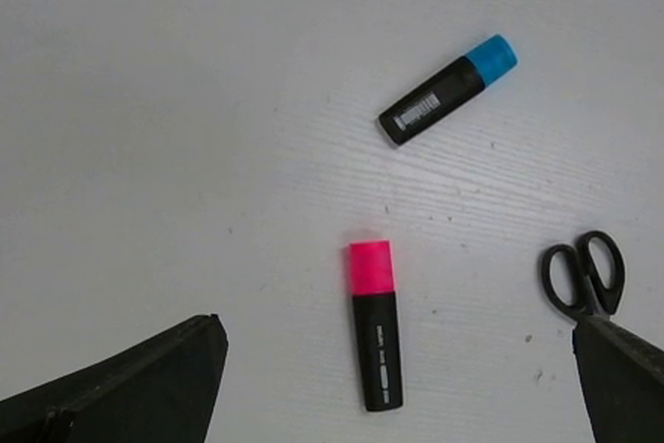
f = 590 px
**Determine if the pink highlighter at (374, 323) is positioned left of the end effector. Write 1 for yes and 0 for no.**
1

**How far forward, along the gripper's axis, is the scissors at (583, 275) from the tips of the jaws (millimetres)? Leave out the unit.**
171

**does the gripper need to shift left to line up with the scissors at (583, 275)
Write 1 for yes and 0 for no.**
0

